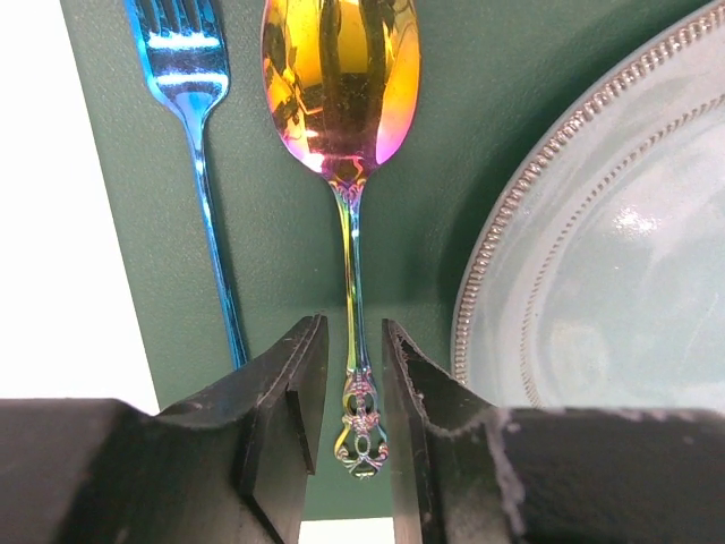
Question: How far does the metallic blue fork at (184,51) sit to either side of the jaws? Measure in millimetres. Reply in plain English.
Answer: For the fingers to line up with the metallic blue fork at (184,51), the hand should shift 47 millimetres left.

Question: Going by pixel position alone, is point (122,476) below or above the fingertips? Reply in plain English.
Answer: In the picture, point (122,476) is below the fingertips.

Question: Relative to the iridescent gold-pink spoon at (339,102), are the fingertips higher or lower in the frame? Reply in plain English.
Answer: The fingertips are lower in the frame.

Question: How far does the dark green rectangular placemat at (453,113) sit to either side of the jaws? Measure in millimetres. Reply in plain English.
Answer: For the fingers to line up with the dark green rectangular placemat at (453,113), the hand should shift 31 millimetres right.

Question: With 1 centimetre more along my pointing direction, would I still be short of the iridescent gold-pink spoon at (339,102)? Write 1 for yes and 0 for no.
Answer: 1

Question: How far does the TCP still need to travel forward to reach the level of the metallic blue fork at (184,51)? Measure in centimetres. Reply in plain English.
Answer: Moving straight along its axis, the tool tip reaches the level of the metallic blue fork at (184,51) after 4.3 centimetres.

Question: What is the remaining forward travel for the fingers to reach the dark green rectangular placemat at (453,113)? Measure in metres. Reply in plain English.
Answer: The axial distance from the jaws to the dark green rectangular placemat at (453,113) is 0.044 metres.

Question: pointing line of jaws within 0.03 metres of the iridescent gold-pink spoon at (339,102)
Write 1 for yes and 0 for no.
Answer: 0

